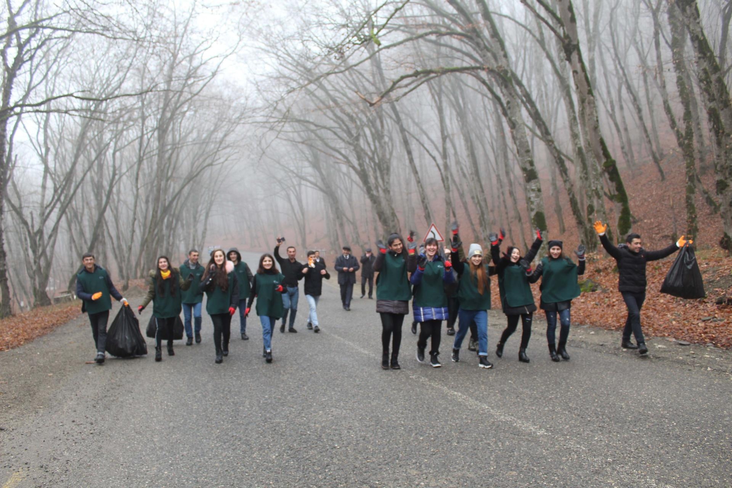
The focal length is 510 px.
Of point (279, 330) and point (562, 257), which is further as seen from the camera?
point (279, 330)

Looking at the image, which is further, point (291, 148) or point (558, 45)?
point (291, 148)

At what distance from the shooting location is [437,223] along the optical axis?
40.9m

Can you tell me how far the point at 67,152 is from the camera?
97.8 ft

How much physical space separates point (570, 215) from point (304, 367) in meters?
24.4

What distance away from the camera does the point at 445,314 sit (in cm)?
691

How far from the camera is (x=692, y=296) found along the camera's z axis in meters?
7.66

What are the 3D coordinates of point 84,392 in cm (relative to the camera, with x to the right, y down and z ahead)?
(-371, 196, 674)

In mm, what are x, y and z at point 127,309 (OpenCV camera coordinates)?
(-4108, 1133, 8828)

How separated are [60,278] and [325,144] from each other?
43365 mm

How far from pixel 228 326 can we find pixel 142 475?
436 centimetres

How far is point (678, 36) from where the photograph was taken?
12.0m

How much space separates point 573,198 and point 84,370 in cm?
1281

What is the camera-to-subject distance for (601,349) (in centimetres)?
762

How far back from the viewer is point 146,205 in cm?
2812

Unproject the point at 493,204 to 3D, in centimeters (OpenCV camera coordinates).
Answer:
(802, -247, 3234)

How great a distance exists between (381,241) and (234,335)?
5422mm

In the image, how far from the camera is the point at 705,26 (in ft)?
67.3

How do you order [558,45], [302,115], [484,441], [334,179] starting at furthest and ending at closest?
[334,179], [302,115], [558,45], [484,441]

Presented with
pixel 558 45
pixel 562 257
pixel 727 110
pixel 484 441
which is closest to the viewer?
pixel 484 441

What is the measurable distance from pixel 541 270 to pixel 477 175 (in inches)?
602

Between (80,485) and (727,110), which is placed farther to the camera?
(727,110)

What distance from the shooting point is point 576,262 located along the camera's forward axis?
1884cm
